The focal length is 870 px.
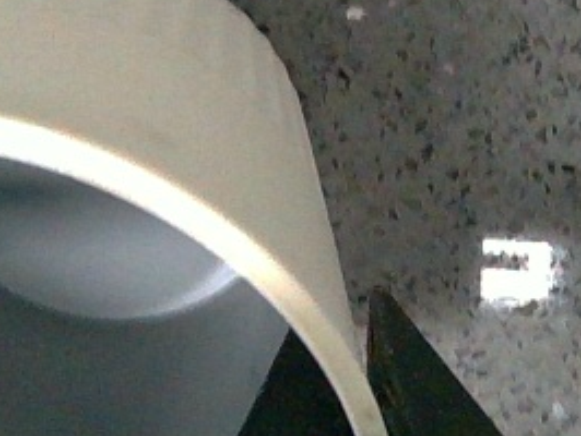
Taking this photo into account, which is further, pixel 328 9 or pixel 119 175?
pixel 328 9

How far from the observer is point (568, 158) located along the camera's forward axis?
0.166 m

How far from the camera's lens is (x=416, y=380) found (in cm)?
8.4

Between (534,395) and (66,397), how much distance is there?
0.090 meters

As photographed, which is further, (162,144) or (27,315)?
(27,315)

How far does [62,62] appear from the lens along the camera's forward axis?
3.19 inches

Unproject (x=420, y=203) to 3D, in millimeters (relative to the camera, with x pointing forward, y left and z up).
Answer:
(171, -25, 3)

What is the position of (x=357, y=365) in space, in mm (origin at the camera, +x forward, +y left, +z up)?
(74, -5, -12)

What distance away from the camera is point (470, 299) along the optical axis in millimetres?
174

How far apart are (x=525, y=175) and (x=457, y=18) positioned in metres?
0.033

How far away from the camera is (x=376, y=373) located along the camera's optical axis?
0.280 ft

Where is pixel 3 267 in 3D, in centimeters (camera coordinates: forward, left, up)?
(16.6, 5.5, -0.9)

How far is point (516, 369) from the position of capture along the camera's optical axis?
0.177 metres

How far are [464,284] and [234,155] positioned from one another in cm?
10.1

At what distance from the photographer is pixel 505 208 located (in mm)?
170

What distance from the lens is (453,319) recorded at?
17.5 cm

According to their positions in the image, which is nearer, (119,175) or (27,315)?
(119,175)

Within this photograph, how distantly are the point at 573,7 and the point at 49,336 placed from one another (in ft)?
0.378

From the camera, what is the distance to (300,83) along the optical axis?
168 millimetres

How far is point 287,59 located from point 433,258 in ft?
0.158
